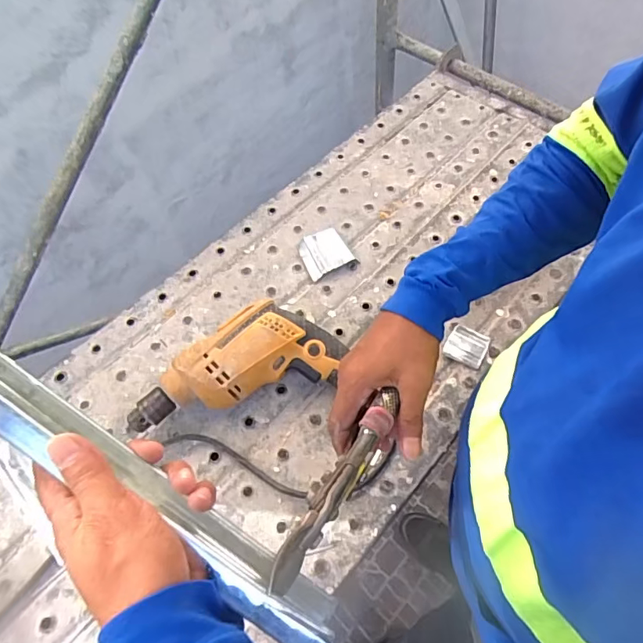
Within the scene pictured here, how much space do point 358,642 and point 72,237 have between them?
1.128 metres

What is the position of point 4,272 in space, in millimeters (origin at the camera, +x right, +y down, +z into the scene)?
(-495, -78, 759)

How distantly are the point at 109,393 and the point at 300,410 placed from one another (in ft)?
0.752

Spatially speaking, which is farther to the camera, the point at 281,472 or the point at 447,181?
the point at 447,181

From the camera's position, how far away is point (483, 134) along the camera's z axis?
76.6cm

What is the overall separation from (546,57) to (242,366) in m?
1.091

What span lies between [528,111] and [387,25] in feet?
1.174

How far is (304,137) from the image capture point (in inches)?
44.03

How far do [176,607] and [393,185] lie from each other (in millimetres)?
617

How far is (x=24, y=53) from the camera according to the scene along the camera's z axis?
60.3 cm

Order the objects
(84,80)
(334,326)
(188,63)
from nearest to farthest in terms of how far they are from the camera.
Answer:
(334,326) < (84,80) < (188,63)

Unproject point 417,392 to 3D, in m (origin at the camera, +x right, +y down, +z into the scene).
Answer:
(0.074, 0.054, 0.366)

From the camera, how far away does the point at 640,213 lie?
239mm

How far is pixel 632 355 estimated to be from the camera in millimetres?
220

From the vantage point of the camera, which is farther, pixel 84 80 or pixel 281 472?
pixel 84 80

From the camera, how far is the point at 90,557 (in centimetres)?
25.2

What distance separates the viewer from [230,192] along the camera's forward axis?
3.414ft

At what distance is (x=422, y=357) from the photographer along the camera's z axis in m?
0.369

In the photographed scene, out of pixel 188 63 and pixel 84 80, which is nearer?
pixel 84 80

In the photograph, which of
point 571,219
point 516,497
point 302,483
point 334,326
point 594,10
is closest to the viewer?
point 516,497

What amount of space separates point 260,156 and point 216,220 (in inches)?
6.99

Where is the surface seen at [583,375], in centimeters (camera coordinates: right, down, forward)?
(14.1, 2.9, 25.1)

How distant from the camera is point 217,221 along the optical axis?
1052mm
